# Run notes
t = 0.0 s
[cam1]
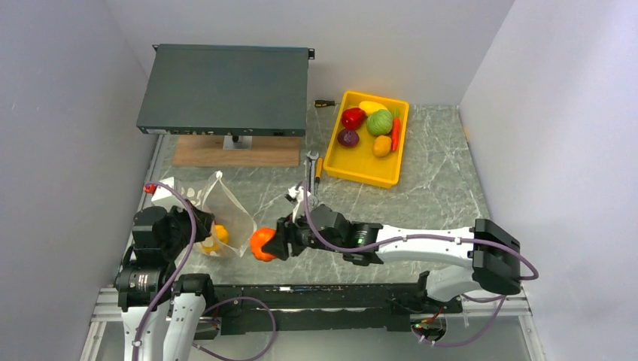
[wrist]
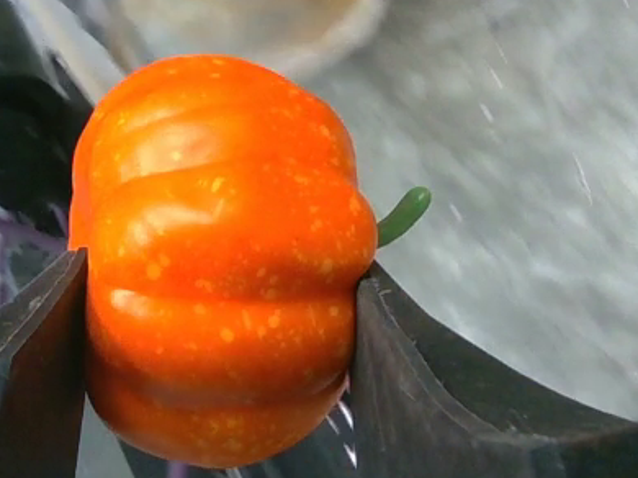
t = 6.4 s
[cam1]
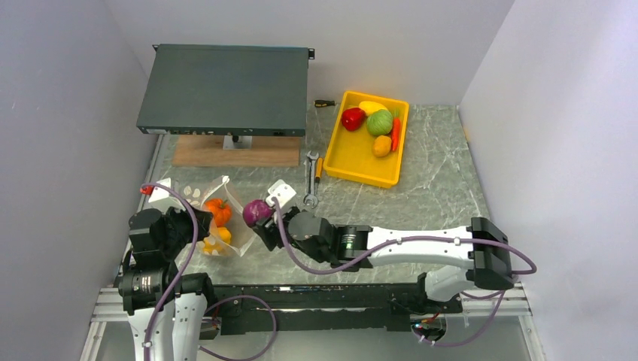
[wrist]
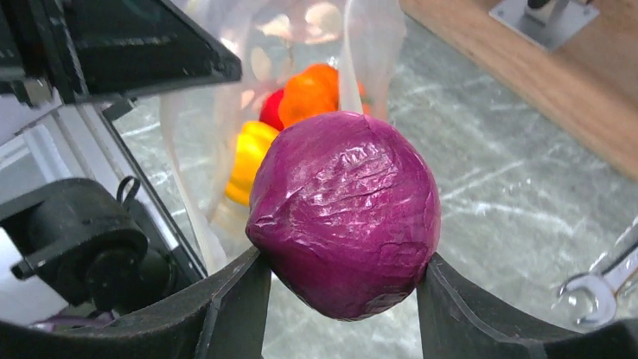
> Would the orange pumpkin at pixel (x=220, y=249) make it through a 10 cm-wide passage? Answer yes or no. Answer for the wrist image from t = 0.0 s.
yes
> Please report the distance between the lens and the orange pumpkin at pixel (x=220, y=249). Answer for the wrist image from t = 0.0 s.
approx. 11.4 cm
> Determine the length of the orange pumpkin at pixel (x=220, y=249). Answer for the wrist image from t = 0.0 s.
approx. 7.7 cm
